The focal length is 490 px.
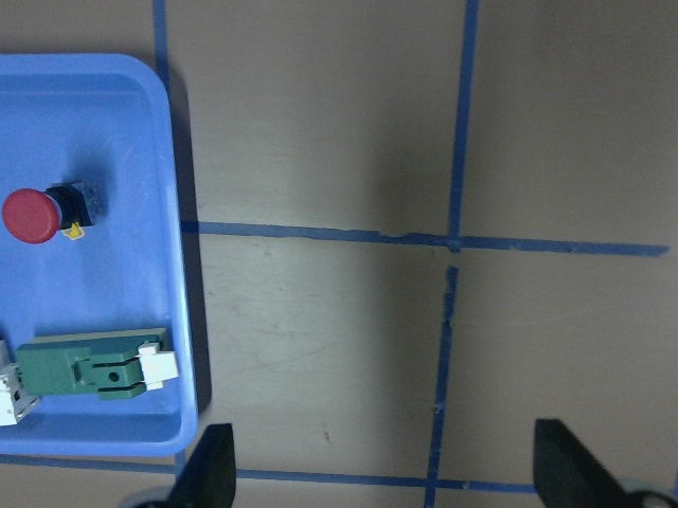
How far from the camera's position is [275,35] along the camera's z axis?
0.38m

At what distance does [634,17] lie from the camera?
37.5cm

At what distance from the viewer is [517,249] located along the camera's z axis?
16.44 inches

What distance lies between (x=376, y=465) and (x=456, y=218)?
245mm

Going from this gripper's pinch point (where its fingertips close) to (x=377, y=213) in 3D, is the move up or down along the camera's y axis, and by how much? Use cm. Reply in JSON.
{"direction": "up", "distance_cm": 9.3}

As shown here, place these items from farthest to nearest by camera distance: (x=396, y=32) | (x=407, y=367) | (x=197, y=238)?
(x=407, y=367)
(x=197, y=238)
(x=396, y=32)

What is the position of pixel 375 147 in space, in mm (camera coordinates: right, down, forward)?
(27, -88, 398)

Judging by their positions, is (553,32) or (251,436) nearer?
(553,32)

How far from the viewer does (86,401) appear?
1.468 ft

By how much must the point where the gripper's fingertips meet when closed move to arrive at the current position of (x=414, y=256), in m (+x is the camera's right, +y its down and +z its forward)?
(0.050, -0.057, 0.259)

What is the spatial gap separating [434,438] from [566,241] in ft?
0.70

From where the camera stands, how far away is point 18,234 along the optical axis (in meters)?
0.34

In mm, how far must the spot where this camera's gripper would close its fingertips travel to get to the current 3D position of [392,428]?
316

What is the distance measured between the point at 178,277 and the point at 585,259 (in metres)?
0.34

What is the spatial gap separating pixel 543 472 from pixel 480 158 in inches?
11.92

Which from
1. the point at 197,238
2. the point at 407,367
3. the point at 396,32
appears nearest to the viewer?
the point at 396,32

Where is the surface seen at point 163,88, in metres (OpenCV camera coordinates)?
(-0.131, -0.124, 0.362)

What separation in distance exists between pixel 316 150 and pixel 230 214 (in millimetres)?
89

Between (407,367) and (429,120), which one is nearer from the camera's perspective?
(429,120)

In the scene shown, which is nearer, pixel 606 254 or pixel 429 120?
pixel 429 120

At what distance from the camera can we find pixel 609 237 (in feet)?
1.36

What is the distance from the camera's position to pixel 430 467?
467 mm

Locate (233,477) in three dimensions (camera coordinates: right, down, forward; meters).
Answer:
(-0.032, 0.066, 0.145)

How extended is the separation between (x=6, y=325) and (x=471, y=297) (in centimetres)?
41.0

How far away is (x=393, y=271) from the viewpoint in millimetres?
422

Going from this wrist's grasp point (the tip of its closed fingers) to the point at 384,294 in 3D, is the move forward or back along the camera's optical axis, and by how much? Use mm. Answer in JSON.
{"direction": "forward", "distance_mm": 267}

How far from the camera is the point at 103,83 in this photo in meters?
0.38
